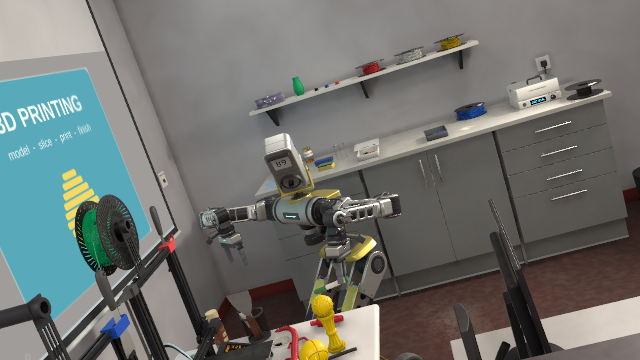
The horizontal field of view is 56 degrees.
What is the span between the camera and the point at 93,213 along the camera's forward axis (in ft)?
4.87

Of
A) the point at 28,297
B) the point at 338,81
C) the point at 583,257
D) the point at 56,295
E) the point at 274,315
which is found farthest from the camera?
the point at 274,315

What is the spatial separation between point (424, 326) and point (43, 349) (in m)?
1.94

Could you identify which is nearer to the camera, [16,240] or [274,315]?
[16,240]

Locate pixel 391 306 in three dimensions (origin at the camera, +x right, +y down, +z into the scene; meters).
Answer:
(0.438, 0.775, 3.691)

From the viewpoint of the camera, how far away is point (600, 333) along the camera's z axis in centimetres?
150.6

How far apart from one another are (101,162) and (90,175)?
6.21 inches

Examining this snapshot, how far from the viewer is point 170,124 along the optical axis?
13.846ft

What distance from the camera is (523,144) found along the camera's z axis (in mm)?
3443

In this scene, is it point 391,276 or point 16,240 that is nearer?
point 16,240

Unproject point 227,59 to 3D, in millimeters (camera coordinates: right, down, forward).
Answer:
(-625, -814, 4069)

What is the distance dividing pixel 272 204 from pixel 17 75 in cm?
126.7

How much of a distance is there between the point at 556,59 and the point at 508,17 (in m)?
0.41

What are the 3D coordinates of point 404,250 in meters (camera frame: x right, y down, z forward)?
(0.515, 0.430, 3.670)

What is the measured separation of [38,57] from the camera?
2.88 metres

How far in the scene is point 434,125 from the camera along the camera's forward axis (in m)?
3.95

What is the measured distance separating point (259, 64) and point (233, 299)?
2.37 metres

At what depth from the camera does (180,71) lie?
162.17 inches

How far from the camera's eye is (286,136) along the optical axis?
2431 mm

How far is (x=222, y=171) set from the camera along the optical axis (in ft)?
14.02

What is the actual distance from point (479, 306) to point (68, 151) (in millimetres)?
2306

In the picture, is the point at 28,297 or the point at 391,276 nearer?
the point at 28,297

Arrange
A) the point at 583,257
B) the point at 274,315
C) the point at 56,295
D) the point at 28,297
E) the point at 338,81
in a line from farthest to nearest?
the point at 274,315 → the point at 338,81 → the point at 583,257 → the point at 56,295 → the point at 28,297
